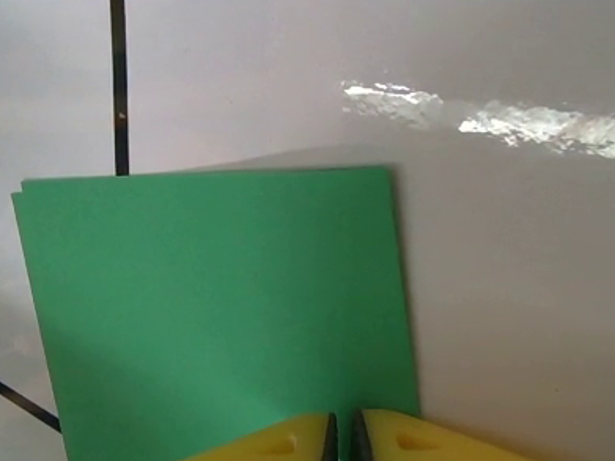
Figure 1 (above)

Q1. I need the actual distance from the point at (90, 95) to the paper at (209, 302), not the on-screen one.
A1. That's roughly 4.5 centimeters.

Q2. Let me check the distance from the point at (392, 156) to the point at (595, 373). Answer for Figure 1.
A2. Just about 3.6 centimeters.

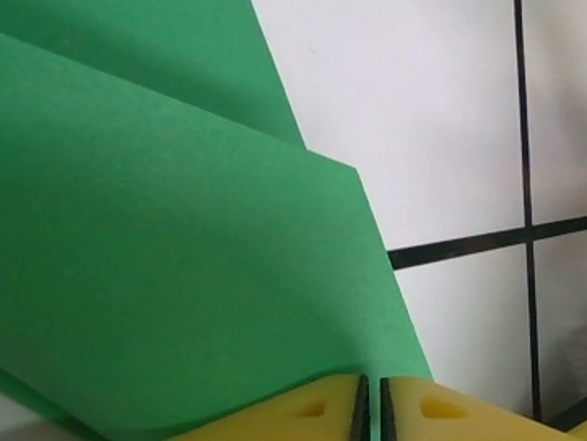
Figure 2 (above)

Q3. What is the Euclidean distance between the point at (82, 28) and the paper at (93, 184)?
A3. They're about 2.1 centimeters apart.

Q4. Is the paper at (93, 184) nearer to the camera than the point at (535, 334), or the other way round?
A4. The paper at (93, 184), by the look of it.

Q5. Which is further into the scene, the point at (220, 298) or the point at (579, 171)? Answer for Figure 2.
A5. I'd go with the point at (579, 171).

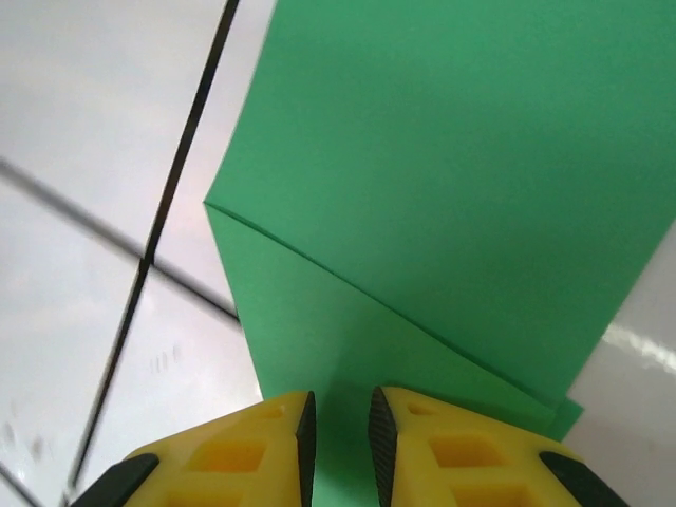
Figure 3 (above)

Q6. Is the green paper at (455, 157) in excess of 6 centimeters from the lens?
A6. yes

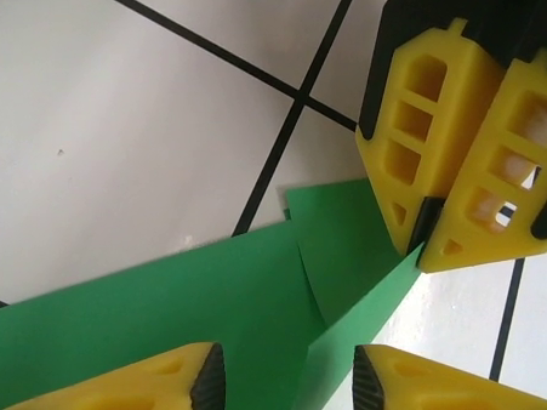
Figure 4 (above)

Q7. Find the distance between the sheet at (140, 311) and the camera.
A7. The camera is 13.6 centimeters from the sheet at (140, 311).

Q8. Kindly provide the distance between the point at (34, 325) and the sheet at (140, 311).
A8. Looks like 2.7 centimeters.

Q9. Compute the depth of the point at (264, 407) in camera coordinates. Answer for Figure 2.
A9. Maybe 8.2 centimeters.

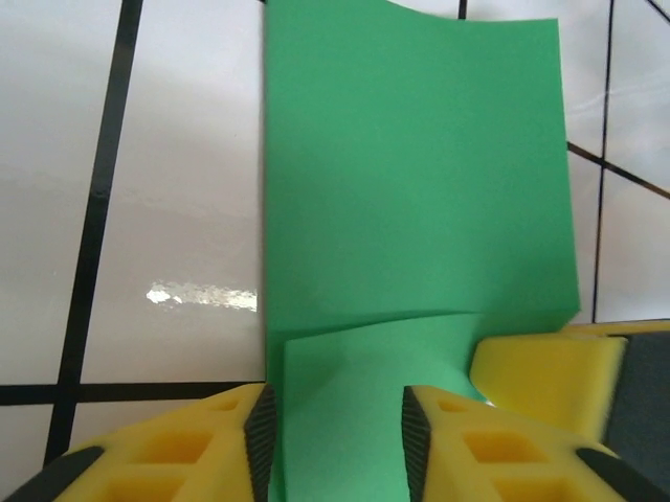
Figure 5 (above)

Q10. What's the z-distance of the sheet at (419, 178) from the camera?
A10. About 13.2 centimeters from the camera.

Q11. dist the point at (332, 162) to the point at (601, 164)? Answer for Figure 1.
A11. 3.5 centimeters

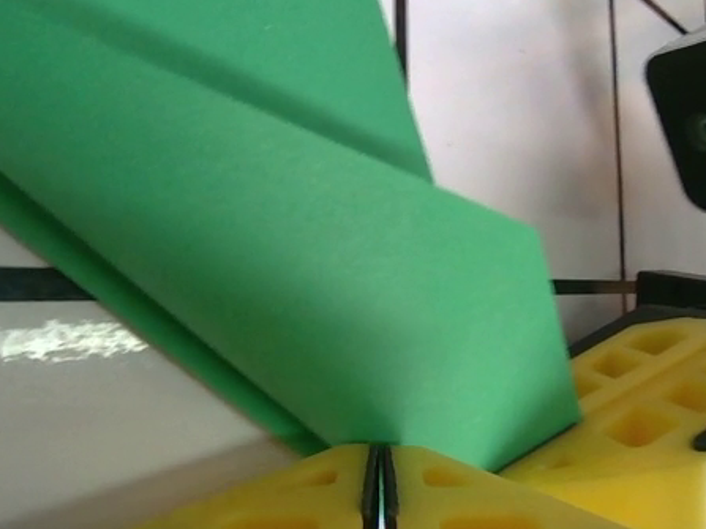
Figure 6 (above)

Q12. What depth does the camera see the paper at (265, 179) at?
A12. About 8.0 centimeters.

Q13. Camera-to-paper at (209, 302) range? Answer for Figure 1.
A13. About 10.8 centimeters from the camera.

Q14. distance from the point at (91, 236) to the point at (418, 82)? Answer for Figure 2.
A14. roughly 8.2 centimeters

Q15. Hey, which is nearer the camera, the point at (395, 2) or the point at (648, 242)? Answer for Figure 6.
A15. I'd say the point at (395, 2).

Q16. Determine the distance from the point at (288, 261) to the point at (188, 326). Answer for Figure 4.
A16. Just about 3.6 centimeters.

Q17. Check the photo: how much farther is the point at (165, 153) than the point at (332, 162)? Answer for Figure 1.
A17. That's about 2.0 centimeters.

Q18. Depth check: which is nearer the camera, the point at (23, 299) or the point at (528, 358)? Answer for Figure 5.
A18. The point at (23, 299) is closer to the camera.

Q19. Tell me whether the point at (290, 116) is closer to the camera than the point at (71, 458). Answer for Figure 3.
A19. yes

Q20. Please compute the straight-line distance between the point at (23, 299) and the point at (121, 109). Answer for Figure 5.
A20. About 4.4 centimeters, straight-line.

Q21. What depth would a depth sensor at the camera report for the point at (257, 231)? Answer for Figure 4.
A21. 15.1 centimeters or so.

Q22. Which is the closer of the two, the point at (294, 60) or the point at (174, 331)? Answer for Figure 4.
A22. The point at (174, 331) is the nearer one.

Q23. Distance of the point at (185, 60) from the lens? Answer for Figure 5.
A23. Its depth is about 9.6 centimeters.

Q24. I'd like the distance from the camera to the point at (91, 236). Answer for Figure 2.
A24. 6.7 centimeters or so.

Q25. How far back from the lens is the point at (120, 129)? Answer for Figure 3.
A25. Looks like 12.0 centimeters.

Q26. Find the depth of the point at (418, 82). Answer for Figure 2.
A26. Looks like 12.8 centimeters.

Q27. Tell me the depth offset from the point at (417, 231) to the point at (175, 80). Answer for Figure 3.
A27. The point at (175, 80) sits 2.4 centimeters further back.

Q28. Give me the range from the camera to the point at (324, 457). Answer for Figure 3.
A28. Depth: 9.8 centimeters.

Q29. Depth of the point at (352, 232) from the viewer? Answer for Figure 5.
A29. It's roughly 11.8 centimeters from the lens.

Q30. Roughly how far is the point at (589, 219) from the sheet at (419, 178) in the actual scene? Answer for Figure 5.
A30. About 10.5 centimeters.

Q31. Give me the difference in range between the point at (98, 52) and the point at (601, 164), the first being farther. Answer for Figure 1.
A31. Close to 4.6 centimeters.

